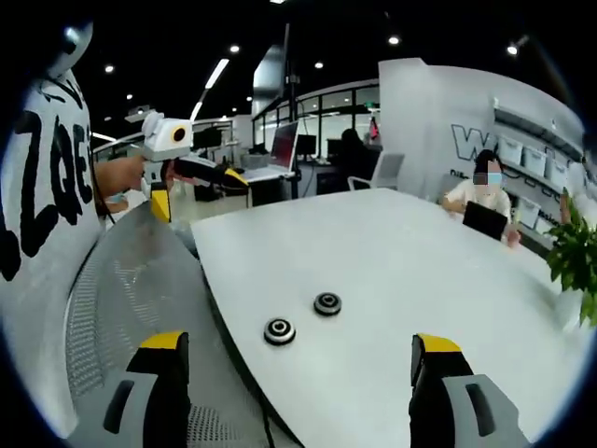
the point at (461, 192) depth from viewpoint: 79.6 centimetres
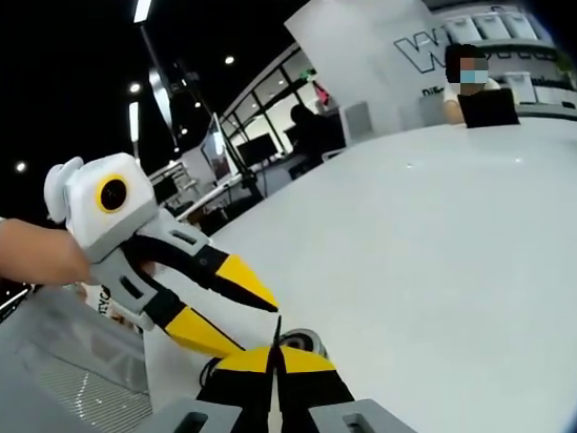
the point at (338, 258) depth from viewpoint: 24.7 centimetres
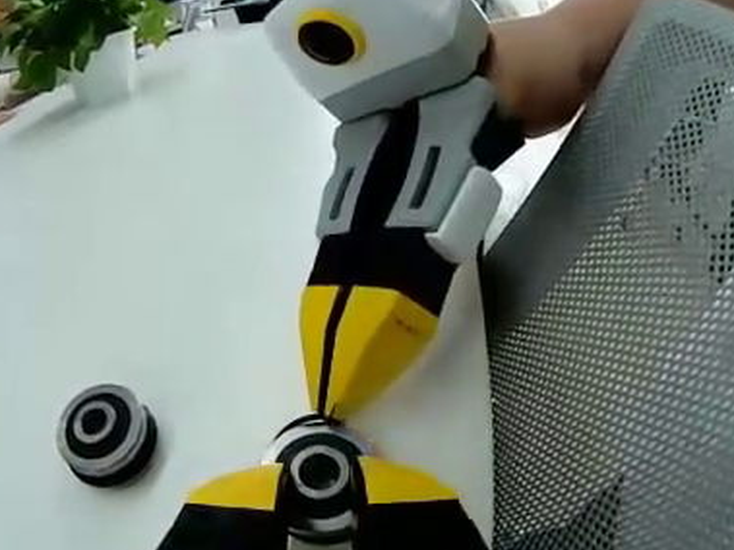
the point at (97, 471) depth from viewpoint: 11.4 centimetres
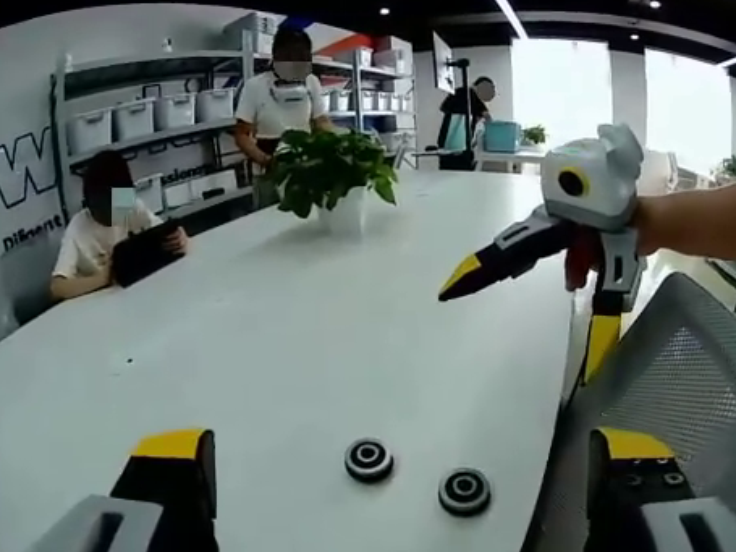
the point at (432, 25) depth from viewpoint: 429.5 centimetres
